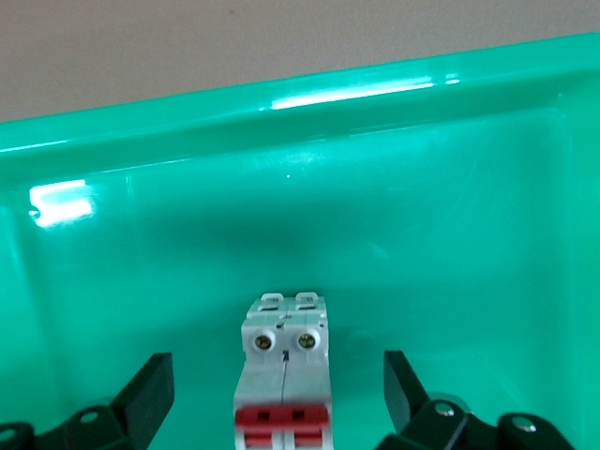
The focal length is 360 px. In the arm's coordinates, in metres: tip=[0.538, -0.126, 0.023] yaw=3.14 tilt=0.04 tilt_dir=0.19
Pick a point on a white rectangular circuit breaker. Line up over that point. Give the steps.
White rectangular circuit breaker: pixel (284, 376)
Spot straight below the gripper: (278, 358)
Offset right in the image: about 0.005 m
Offset up in the image: about 0.005 m (as if seen from straight overhead; perspective puts the point's pixel below the landing spot)
Image right, in the arm's axes = (cos(yaw), sin(yaw)) = (cos(3.14), sin(3.14)) = (-1.000, 0.002)
Image up, in the arm's axes = (-sin(yaw), cos(yaw)) = (-0.002, -1.000)
Move = offset right * image right + offset up * image up = 0.005 * (-1.000, 0.002) + 0.005 * (-0.002, -1.000) = (-0.005, -0.005) m
Target = tip + move = (0.538, -0.126) + (-0.005, -0.005) = (0.533, -0.131) m
Distance to move = sqrt((-0.005)^2 + (-0.005)^2) = 0.007 m
Lined up before the move (within 0.02 m)? 0.007 < 0.02, so yes
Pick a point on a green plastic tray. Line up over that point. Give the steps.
Green plastic tray: pixel (281, 123)
Spot straight below the gripper: (278, 358)
Offset right in the image: about 0.003 m
Offset up in the image: about 0.106 m
Image right, in the arm's axes = (cos(yaw), sin(yaw)) = (cos(3.14), sin(3.14)) = (-1.000, 0.002)
Image up, in the arm's axes = (-sin(yaw), cos(yaw)) = (-0.002, -1.000)
Move = offset right * image right + offset up * image up = 0.003 * (-1.000, 0.002) + 0.106 * (-0.002, -1.000) = (-0.003, -0.106) m
Target = tip + move = (0.538, -0.126) + (-0.003, -0.106) = (0.535, -0.232) m
Distance to move = sqrt((-0.003)^2 + (-0.106)^2) = 0.106 m
Lined up before the move (within 0.02 m)? 0.106 >= 0.02, so no
